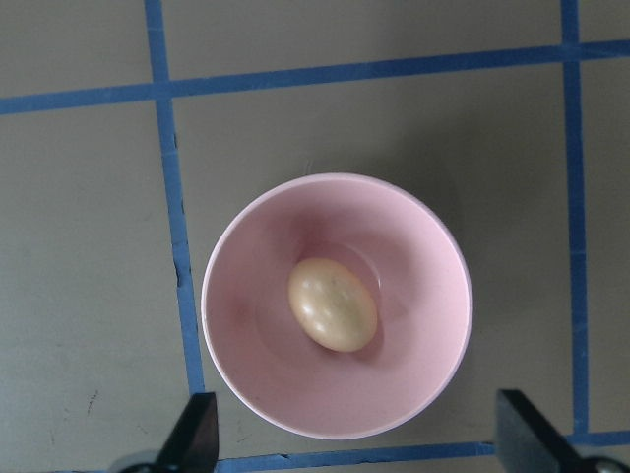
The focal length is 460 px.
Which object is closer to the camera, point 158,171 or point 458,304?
point 458,304

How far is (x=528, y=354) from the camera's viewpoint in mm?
282

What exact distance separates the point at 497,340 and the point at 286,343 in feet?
0.427

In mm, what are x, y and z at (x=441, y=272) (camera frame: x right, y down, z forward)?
(64, 19, 238)

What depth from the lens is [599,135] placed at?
0.266 metres

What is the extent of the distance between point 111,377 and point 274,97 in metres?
0.203

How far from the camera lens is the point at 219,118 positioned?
0.269 meters

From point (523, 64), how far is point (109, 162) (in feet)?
0.819

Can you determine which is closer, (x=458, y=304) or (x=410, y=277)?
(x=458, y=304)

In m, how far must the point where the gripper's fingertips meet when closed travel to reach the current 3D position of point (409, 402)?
0.089

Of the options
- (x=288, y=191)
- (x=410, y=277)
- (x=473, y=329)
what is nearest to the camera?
(x=288, y=191)

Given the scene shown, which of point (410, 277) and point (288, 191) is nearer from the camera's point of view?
point (288, 191)

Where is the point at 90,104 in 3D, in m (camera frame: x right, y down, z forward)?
(-0.136, -0.078, 0.270)

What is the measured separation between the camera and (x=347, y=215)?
10.00 inches

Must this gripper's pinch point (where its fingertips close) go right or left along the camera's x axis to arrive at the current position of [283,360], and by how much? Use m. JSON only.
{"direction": "left", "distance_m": 0.032}

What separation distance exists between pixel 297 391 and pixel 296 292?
0.180ft

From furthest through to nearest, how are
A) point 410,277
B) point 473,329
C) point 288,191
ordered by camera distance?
1. point 473,329
2. point 410,277
3. point 288,191

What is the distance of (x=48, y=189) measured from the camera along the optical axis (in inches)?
10.88

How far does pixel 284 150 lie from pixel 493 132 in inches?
4.84

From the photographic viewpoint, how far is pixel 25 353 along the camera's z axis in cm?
28.9

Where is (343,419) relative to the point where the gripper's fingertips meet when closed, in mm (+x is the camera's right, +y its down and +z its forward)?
(1, 39, 81)

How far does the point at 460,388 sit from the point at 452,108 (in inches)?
6.76

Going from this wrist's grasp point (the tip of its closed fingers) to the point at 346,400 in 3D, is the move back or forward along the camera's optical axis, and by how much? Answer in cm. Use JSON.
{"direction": "forward", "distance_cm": 9.1}

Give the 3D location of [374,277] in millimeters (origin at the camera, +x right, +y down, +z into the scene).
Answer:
(33, 25, 273)

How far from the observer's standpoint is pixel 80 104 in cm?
27.0

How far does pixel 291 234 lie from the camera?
0.260 meters

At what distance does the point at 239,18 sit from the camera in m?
0.262
